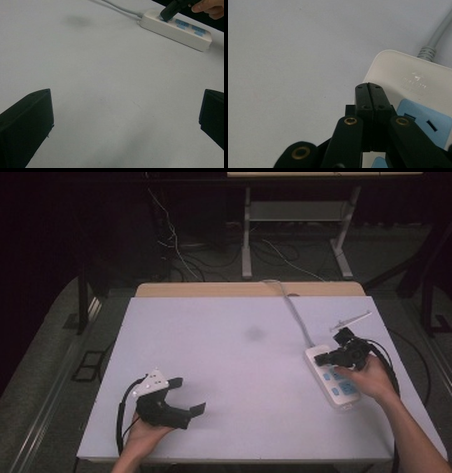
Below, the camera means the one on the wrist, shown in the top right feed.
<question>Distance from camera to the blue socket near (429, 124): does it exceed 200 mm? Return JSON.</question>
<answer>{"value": false}</answer>
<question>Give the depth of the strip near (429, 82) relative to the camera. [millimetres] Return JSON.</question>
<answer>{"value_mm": 101}</answer>
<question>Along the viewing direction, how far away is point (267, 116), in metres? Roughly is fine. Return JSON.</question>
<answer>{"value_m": 0.16}</answer>
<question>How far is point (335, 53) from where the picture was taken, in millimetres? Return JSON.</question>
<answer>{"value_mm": 163}</answer>
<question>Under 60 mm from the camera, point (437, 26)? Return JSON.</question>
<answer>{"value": false}</answer>
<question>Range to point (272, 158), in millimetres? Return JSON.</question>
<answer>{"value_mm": 149}</answer>
